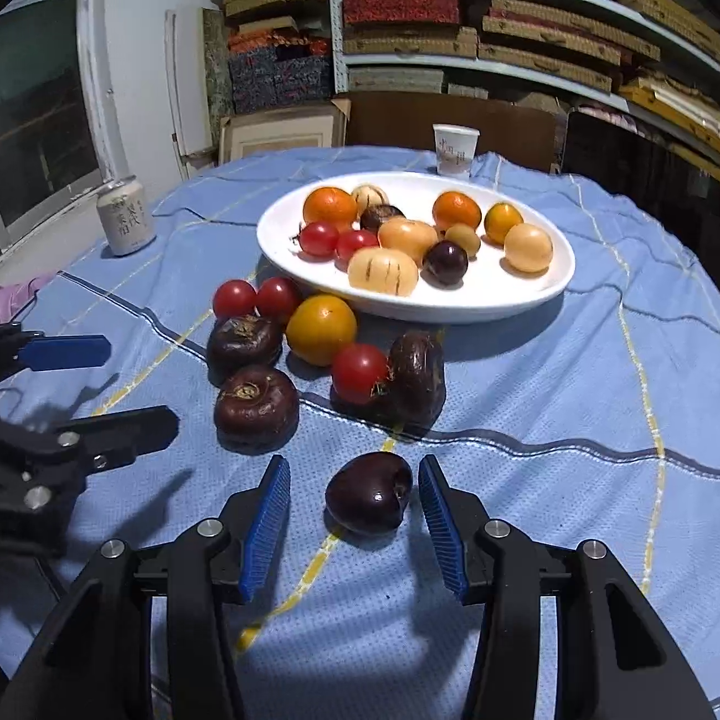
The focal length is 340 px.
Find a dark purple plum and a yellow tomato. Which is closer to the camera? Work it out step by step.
Dark purple plum: pixel (370, 492), depth ≈ 11.0 cm
Yellow tomato: pixel (322, 328), depth ≈ 16.9 cm
Compare the depths: 11.0 < 16.9
Closer: dark purple plum
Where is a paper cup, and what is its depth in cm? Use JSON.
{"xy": [456, 148], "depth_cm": 41.6}
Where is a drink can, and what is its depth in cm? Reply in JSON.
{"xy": [125, 216], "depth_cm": 29.6}
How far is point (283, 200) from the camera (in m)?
0.281
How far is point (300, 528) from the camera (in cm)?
12.8
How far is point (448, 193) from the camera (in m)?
0.261
